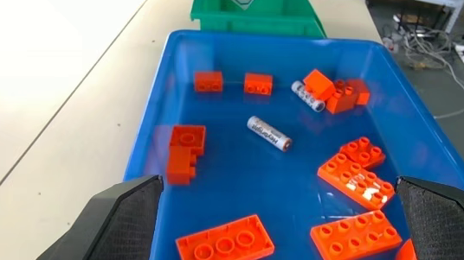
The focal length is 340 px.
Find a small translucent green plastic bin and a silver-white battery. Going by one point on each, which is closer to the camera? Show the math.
Small translucent green plastic bin: at (287, 9), depth ~ 47.9 cm
Silver-white battery: at (261, 127), depth ~ 32.3 cm
Comparison: 32.3 < 47.9
Answer: silver-white battery
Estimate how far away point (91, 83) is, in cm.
38.6
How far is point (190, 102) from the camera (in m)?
0.362
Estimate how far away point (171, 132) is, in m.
0.304
